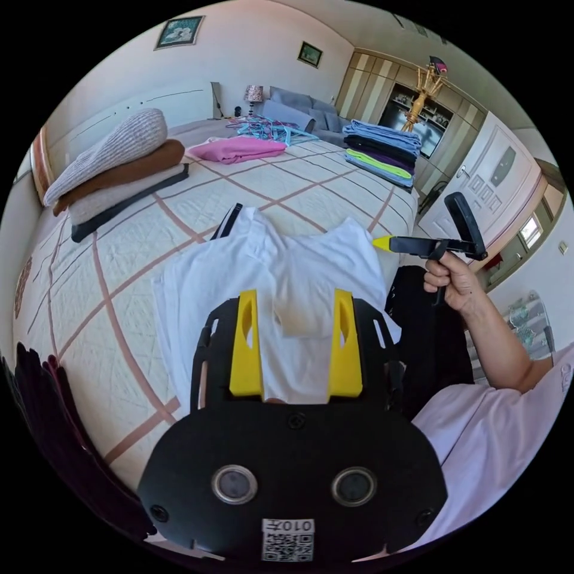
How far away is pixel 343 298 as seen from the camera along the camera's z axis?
0.348ft

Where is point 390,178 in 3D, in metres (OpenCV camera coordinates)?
(0.547, -0.616, 0.680)

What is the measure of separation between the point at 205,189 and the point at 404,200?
0.813 metres

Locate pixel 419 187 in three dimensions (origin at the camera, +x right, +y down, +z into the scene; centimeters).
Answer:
(277.0, -224.1, 248.9)

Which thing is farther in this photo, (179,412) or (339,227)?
(339,227)

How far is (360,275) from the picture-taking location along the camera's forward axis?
0.949 feet

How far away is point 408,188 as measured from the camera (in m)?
0.680

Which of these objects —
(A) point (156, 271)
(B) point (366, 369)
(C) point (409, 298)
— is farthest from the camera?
(C) point (409, 298)

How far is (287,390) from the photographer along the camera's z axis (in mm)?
184

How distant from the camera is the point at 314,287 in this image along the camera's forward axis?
9.88 inches

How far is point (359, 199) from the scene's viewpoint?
1.500 feet

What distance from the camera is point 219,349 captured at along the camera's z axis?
0.077m

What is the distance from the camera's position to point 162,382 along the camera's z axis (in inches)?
6.01

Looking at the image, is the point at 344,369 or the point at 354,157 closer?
the point at 344,369

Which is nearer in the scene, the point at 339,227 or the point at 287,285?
the point at 287,285

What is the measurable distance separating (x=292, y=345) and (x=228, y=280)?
0.126 meters

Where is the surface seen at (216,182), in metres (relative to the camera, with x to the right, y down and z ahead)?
(-0.205, -0.312, 0.386)

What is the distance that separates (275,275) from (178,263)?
0.159 m

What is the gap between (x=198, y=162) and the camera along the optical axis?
17.80 inches

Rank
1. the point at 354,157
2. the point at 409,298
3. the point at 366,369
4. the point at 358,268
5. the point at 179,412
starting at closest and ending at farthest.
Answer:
the point at 366,369 < the point at 179,412 < the point at 358,268 < the point at 409,298 < the point at 354,157

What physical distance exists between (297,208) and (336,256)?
153 millimetres

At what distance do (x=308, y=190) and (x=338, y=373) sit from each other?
47.5 cm

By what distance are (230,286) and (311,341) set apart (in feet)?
0.440
